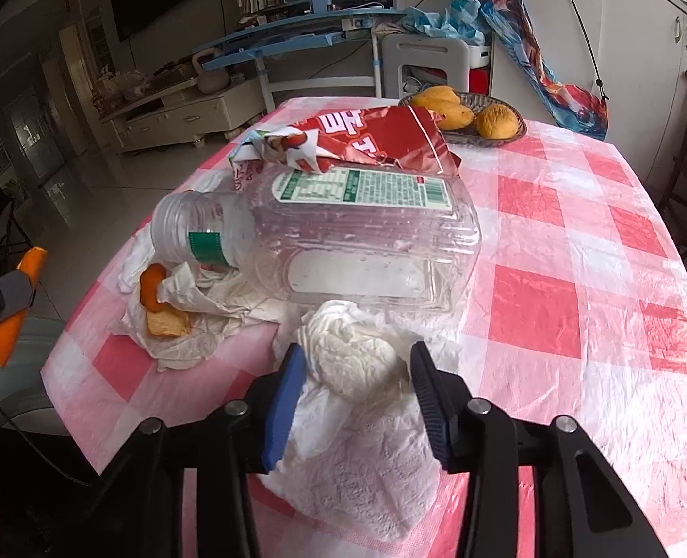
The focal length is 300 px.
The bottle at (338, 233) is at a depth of 11.7 cm.
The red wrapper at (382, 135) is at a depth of 16.8 cm.
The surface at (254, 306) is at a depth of 15.3 cm.
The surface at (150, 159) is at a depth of 161.7 cm.
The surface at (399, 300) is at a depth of 14.3 cm.
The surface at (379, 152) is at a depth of 16.9 cm.
